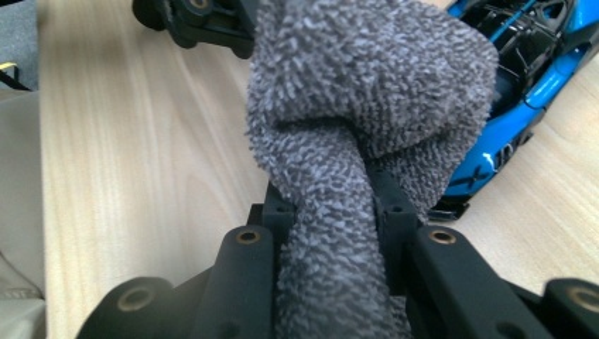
[INFO] depth order the cloth at <368, 91> vs the point at <175, 54> - farther: The point at <175, 54>
[INFO] spatial distance the point at <21, 239> to the point at <293, 140>: 28cm
[INFO] farther one between the point at <293, 140> and the point at <137, 269>: The point at <137, 269>
[INFO] farther item, the point at <500, 98> vs the point at <21, 239>: The point at <21, 239>
